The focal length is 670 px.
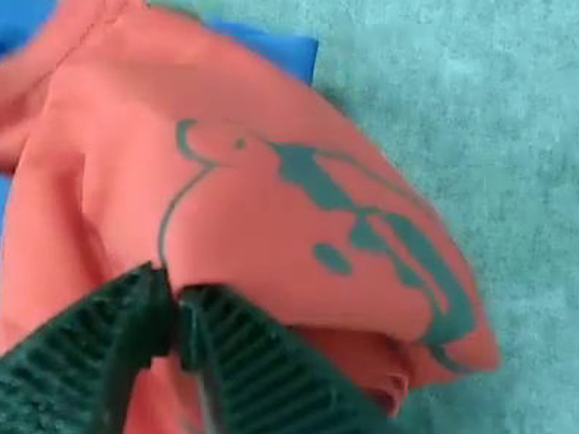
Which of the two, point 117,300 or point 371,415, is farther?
point 117,300

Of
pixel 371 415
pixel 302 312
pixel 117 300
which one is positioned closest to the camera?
pixel 371 415

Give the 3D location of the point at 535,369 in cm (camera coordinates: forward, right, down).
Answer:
(26.1, 8.9, 5.5)

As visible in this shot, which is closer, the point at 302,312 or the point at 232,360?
the point at 232,360

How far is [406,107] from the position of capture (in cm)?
27.5

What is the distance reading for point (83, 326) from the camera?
0.109m

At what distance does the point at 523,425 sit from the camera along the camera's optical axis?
258 mm

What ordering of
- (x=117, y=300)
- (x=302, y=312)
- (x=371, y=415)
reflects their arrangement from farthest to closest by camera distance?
(x=302, y=312) > (x=117, y=300) > (x=371, y=415)

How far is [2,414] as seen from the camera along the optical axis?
88 mm

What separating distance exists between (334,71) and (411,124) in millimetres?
38

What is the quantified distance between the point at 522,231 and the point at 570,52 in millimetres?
75

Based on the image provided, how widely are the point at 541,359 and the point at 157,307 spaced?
7.22 inches

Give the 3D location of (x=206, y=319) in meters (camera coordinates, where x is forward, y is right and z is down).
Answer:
(0.116, -0.014, 0.018)

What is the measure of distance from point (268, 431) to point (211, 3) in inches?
9.00

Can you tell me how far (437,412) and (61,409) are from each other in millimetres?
195

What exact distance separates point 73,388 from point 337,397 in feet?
0.123

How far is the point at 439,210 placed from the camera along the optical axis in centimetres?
27.0

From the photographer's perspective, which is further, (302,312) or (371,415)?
(302,312)

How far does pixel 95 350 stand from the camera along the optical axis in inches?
4.06

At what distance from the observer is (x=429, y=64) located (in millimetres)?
278

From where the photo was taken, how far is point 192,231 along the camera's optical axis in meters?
0.138

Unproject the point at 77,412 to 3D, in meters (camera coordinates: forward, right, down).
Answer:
(0.090, -0.029, 0.027)

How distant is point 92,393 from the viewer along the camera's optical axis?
9.4cm
